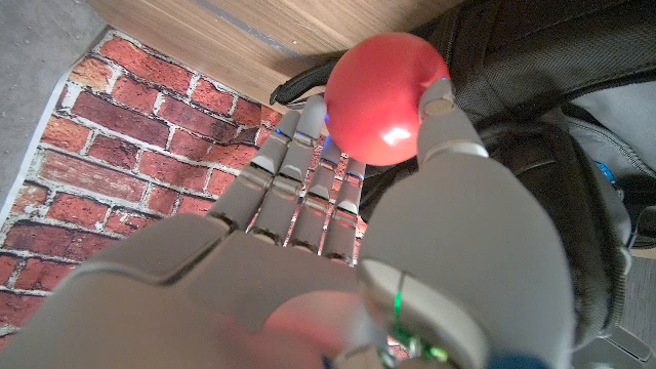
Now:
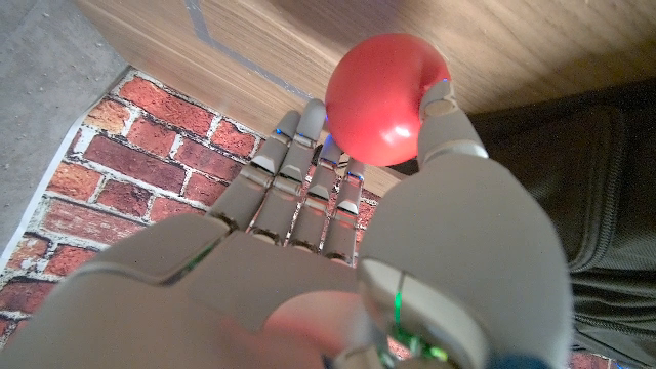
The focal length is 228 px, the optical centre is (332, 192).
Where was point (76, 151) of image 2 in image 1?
[64, 106]
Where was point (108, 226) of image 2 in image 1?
[100, 177]
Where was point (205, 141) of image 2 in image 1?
[186, 99]
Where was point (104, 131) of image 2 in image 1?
[89, 88]
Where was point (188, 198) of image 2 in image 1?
[173, 153]
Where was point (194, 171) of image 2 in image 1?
[177, 127]
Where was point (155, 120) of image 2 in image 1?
[136, 79]
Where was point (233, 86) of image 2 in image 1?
[205, 37]
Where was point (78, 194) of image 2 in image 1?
[70, 146]
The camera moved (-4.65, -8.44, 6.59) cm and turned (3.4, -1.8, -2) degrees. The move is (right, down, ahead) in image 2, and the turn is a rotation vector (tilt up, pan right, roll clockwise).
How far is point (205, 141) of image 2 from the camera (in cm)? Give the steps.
In image 1: (186, 99)
Lens distortion: small, but non-square pixels can throw off triangulation
Estimated depth ~ 53.3 cm
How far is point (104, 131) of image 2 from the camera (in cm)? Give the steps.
In image 1: (89, 88)
Lens distortion: small, but non-square pixels can throw off triangulation
Estimated depth ~ 45.8 cm
